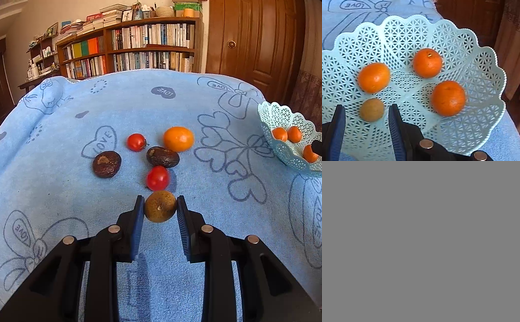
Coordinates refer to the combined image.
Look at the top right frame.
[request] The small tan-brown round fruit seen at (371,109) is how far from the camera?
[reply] About 18.4 cm
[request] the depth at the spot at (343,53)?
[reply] About 22.1 cm
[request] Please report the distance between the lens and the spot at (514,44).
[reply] About 92.5 cm
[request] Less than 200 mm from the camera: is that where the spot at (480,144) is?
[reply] Yes
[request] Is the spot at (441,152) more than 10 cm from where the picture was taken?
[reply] No
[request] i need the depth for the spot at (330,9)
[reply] About 38.8 cm
